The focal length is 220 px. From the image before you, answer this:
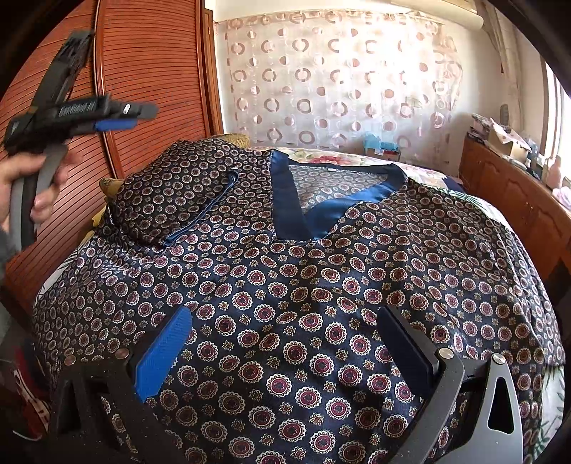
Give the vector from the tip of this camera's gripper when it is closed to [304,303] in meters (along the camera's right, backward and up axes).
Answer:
(0.014, -0.019, -0.006)

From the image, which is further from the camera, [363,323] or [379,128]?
[379,128]

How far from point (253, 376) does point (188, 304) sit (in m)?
0.08

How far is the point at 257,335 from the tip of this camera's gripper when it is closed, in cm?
2.9

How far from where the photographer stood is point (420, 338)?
0.07 m

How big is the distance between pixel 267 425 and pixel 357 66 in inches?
81.07

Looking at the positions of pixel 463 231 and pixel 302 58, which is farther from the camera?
pixel 302 58

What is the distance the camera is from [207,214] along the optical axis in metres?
0.26

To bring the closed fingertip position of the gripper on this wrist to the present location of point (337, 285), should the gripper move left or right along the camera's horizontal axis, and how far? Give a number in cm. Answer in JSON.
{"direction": "right", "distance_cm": 3.8}

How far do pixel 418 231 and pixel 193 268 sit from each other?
227 millimetres

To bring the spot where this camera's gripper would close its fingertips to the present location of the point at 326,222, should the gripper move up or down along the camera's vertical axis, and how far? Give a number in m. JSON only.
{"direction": "up", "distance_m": 0.057}

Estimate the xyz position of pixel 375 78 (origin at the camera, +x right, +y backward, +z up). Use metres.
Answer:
(0.760, -1.326, 1.338)

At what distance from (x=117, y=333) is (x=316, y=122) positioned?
6.578 feet

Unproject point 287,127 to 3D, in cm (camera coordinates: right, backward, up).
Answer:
(3.6, -184.5, 104.2)

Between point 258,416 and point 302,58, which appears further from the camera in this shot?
point 302,58

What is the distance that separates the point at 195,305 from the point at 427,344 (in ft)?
0.49

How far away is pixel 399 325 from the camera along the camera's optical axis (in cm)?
8.3

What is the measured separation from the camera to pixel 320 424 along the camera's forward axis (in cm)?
8.3

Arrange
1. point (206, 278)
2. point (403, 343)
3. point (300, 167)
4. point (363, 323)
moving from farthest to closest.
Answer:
point (300, 167) → point (206, 278) → point (363, 323) → point (403, 343)

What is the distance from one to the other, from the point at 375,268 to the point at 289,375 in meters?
0.11

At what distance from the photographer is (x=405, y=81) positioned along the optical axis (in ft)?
4.07

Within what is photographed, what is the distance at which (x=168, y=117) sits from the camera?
0.85 m

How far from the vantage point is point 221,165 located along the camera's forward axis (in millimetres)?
331

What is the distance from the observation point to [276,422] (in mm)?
87

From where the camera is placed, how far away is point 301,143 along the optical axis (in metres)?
1.89

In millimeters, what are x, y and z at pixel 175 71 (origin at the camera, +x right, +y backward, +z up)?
(-543, -761, 857)

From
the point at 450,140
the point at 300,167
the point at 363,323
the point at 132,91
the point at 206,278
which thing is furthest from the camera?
the point at 450,140
